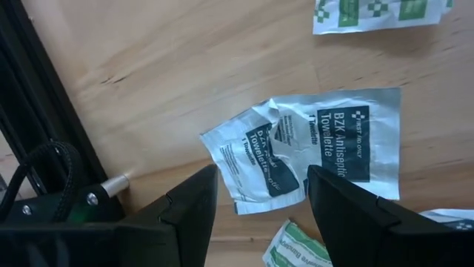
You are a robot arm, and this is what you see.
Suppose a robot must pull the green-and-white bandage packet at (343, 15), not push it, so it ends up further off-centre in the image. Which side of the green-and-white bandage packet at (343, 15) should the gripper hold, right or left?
Right.
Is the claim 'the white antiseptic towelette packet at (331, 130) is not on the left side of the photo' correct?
Yes.
